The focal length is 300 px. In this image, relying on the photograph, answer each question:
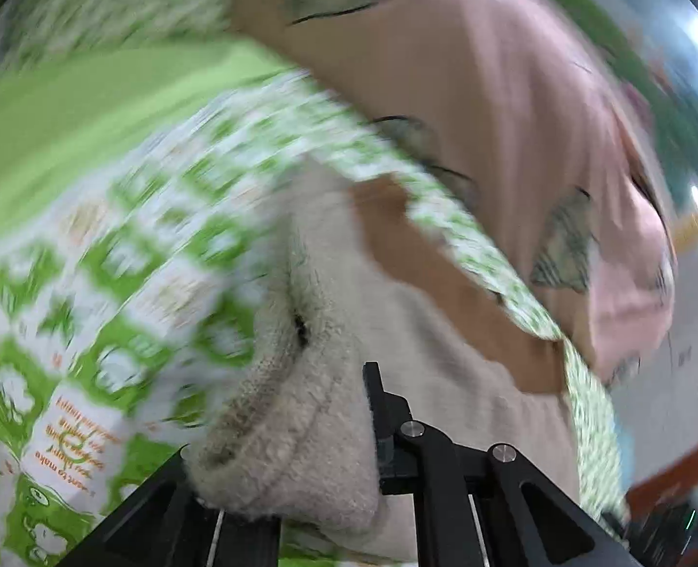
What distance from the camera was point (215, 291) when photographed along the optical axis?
6.50 inches

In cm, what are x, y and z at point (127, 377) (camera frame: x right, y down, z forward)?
(-10.5, 4.4, 10.9)

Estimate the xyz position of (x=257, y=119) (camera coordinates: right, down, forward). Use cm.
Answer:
(-9.5, -17.2, 27.1)

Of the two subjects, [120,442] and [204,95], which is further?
[204,95]

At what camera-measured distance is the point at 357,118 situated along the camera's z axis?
0.396 metres

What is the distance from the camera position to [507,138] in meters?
0.352

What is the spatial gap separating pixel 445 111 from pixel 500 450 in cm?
43.3

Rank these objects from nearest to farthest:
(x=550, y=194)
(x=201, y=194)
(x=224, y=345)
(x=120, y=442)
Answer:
1. (x=120, y=442)
2. (x=224, y=345)
3. (x=201, y=194)
4. (x=550, y=194)

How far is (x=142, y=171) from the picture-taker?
0.561ft

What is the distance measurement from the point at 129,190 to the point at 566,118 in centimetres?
51.0

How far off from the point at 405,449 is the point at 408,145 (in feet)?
1.422

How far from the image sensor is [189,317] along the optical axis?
14.6 centimetres

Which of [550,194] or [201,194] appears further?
[550,194]

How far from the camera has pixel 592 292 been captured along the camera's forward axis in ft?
1.621

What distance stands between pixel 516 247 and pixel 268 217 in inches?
17.43

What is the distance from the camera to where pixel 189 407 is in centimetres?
12.2

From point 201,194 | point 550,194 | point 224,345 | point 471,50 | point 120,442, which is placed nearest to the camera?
point 120,442

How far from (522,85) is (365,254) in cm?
34.5

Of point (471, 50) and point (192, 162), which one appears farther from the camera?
point (471, 50)

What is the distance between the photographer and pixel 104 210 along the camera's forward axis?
0.459 feet

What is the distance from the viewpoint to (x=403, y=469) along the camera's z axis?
6.7 cm

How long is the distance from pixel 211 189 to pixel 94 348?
0.142 m

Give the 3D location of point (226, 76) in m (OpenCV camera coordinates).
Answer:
(-0.146, -0.250, 0.277)
